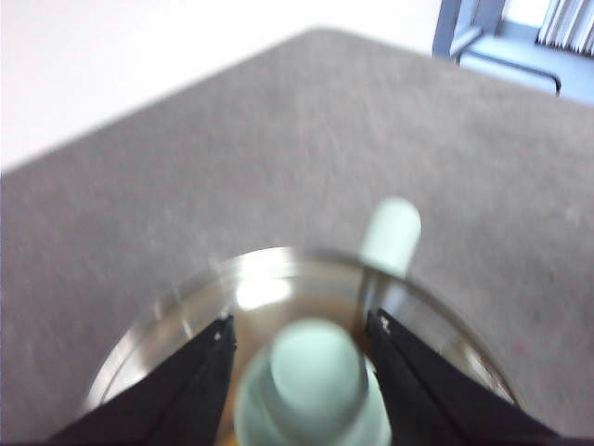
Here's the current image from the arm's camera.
If the lid at <187, 308> were pushed toward the left edge of the photo, would it get horizontally farther from the blurred knob at <311, 381>?
Options: no | yes
yes

Sorting items by how far they are from the camera, farthest first, does the lid at <187, 308> come after the blurred knob at <311, 381>?
Options: yes | no
no

If a tape measure were stretched from the lid at <187, 308> to the blurred knob at <311, 381>, which way would it unroll in the image, right or left?
Options: left | right
right

